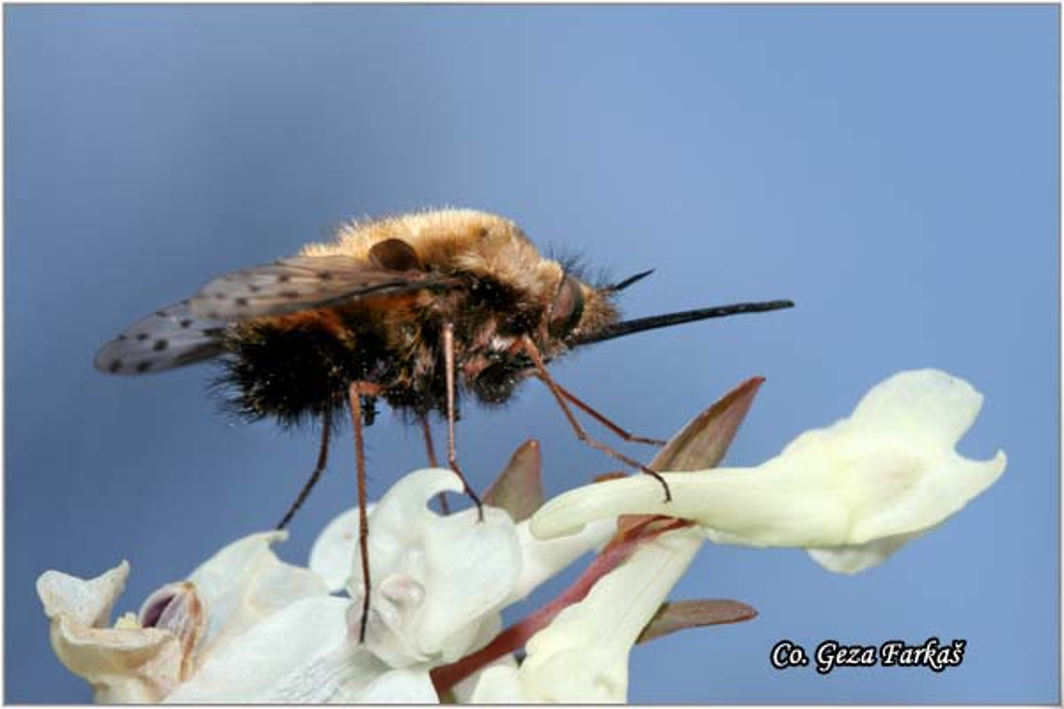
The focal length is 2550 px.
The camera is separated from the point at (449, 360) by 76 mm.
Relative to the camera, the bee fly sits at a depth of 77 mm.
The range from the camera to the point at (642, 605) is 71 mm.
The photo places the point at (258, 557) at a depth of 78 mm.
The depth of the point at (254, 300) is 72 mm.
